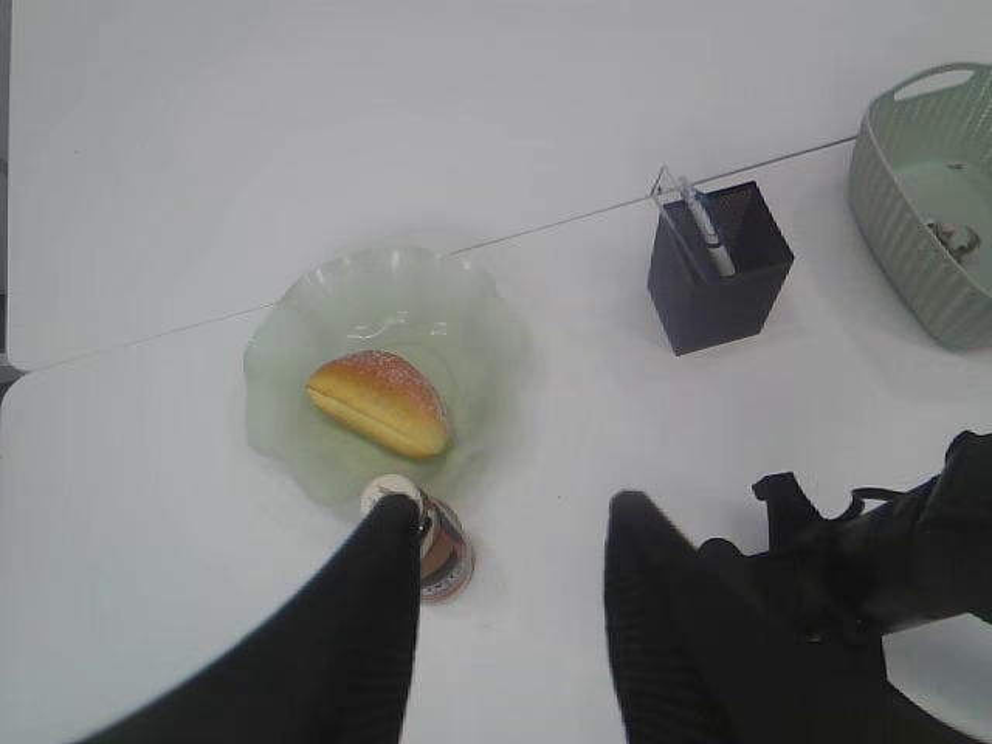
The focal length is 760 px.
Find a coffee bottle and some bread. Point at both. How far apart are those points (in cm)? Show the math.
Coffee bottle: at (442, 558), depth ≈ 46.1 cm
Bread: at (378, 405), depth ≈ 54.8 cm
Offset in the image plane ≈ 10.0 cm
Depth offset = 54.8 - 46.1 = 8.7 cm
Straight-line distance = √(offset in the image plane² + depth offset²) = √(10.0² + 8.7²) = 13.3 cm
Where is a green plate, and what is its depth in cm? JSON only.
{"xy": [467, 310], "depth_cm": 61.5}
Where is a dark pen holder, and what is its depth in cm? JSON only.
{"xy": [710, 275], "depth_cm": 54.4}
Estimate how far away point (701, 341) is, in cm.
59.9
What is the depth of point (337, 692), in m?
0.07
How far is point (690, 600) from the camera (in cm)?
8.6
